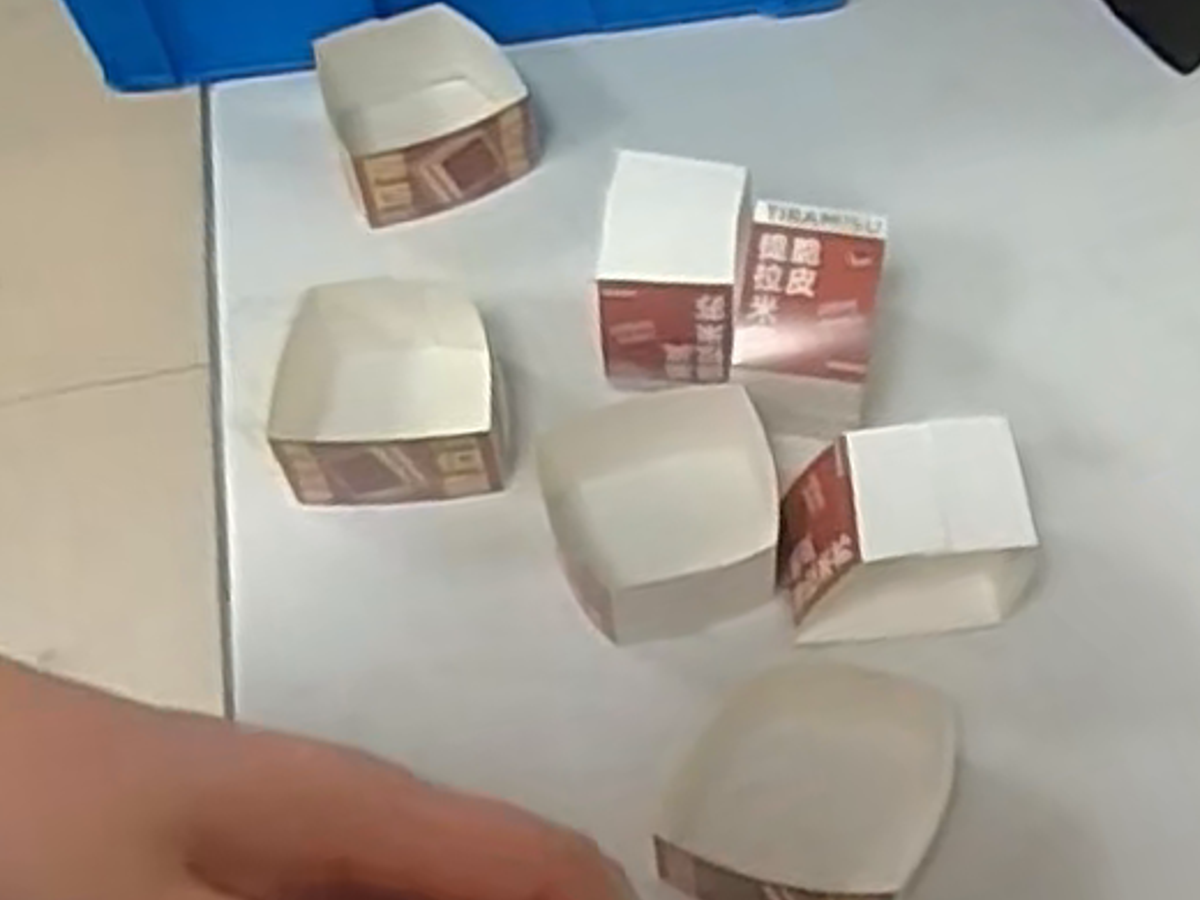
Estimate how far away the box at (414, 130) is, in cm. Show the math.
Opposite edges: (398, 14), (461, 206)
Real span ≈ 10.6 cm
Apparent span = √((461 − 398)² + (206 − 14)²) = 202 px
Focal length ≈ 1550 px
Distance = focal length × real span / apparent span = 1550 × 10.6 / 202 = 81.3 cm
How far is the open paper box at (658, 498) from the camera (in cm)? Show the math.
Opposite edges: (658, 389), (658, 640)
Real span ≈ 11.0 cm
Apparent span = 640 − 389 = 251 px
Distance = focal length × real span / apparent span = 1550 × 11.0 / 251 = 67.9 cm
